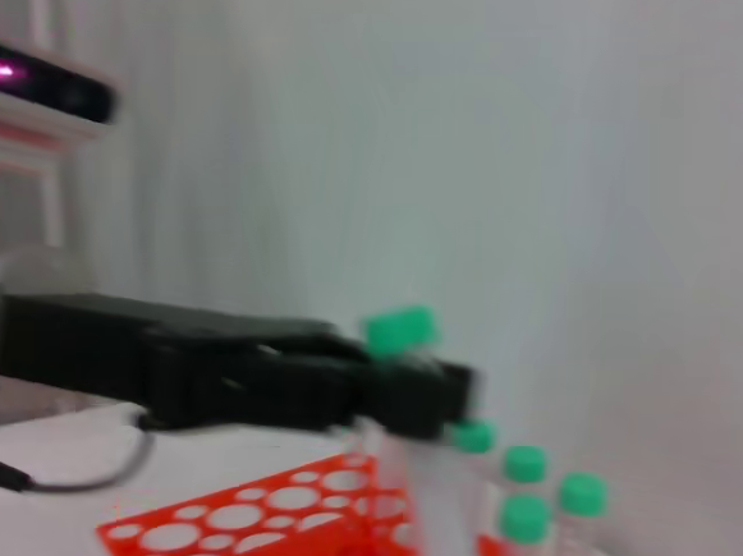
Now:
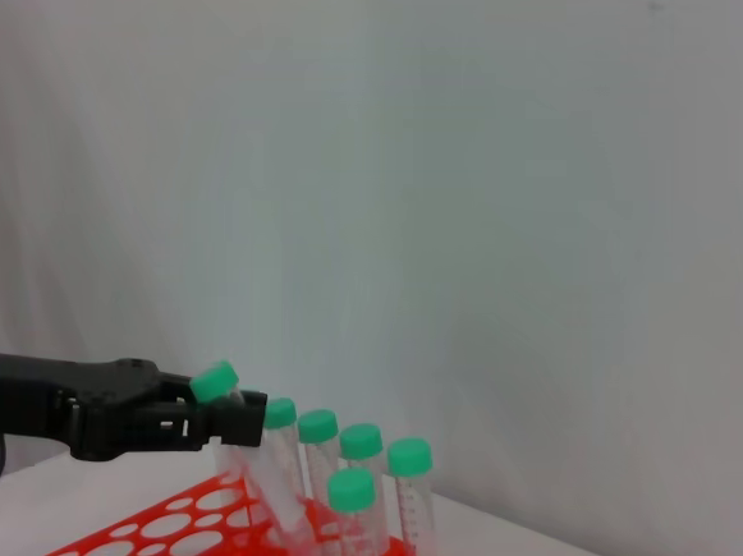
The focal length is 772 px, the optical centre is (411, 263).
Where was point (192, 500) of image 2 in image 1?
[320, 472]
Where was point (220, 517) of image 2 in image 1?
[349, 497]
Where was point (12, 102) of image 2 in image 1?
[186, 35]
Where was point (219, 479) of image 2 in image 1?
[348, 457]
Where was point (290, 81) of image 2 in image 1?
[491, 64]
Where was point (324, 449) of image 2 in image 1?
[473, 462]
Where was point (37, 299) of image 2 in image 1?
[172, 230]
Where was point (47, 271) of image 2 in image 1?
[188, 205]
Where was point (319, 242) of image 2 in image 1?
[483, 235]
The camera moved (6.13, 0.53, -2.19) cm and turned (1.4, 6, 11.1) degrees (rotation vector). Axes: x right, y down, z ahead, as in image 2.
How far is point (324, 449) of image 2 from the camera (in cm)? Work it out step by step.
In image 1: (473, 462)
Lens distortion: small
Corrected for the turn = (473, 462) rotated by (-1.4, -6, -11.1) degrees = (432, 473)
Parallax in x = 432 - 324 = 108 px
Pixels from centre = 432 - 411 = 21 px
Depth = (focal length * move right - pixels from centre * move ahead) / parallax = (772 * 6.13 - 21 * (-2.19)) / 108 = (4732.36 - (-45.99)) / 108 = 4778.35 / 108 = 44.2 cm
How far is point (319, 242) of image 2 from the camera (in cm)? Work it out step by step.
In image 1: (483, 235)
Lens distortion: small
Corrected for the turn = (483, 235) rotated by (-1.4, -6, -11.1) degrees = (398, 248)
Parallax in x = 398 - 319 = 79 px
Pixels from centre = 398 - 411 = -13 px
Depth = (focal length * move right - pixels from centre * move ahead) / parallax = (772 * 6.13 - (-13) * (-2.19)) / 79 = (4732.36 - 28.47) / 79 = 4703.89 / 79 = 59.5 cm
